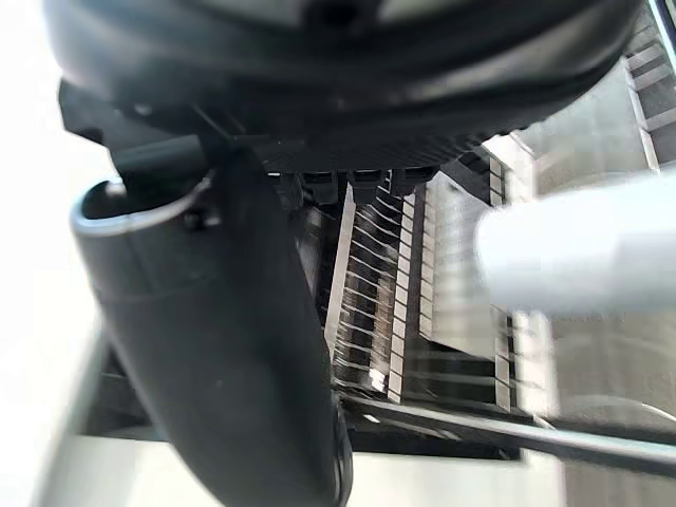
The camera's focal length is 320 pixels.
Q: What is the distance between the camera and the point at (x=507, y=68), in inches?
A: approx. 1.8 inches
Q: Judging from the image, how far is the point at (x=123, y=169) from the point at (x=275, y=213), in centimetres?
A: approx. 2.6 centimetres
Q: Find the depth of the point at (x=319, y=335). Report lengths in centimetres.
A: approx. 7.5 centimetres
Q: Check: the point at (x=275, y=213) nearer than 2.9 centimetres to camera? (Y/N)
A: N
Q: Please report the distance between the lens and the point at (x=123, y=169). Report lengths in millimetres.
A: approx. 52 millimetres
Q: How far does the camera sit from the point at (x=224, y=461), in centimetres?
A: approx. 6.4 centimetres
